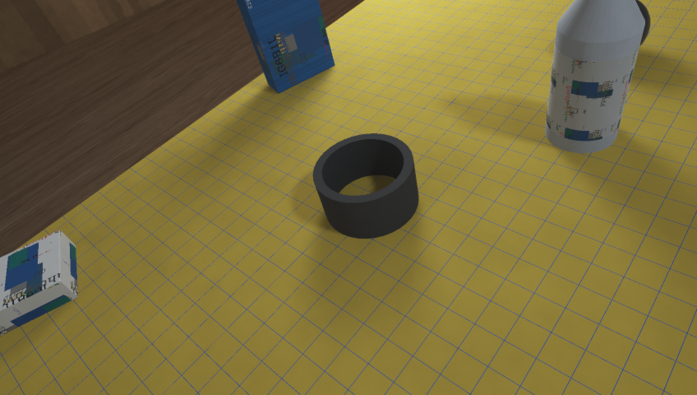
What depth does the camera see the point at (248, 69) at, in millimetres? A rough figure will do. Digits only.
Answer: 2121
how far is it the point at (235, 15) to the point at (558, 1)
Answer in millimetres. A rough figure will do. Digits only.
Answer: 2318
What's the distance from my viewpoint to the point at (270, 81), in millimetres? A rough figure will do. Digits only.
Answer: 635
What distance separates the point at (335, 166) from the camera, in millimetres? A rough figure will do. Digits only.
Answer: 452
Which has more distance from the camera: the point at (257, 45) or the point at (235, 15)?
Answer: point at (235, 15)
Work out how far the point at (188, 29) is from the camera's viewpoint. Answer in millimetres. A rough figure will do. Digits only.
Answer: 2627
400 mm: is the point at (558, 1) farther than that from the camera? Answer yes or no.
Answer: yes
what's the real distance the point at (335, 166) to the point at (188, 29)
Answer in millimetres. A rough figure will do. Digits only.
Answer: 2532
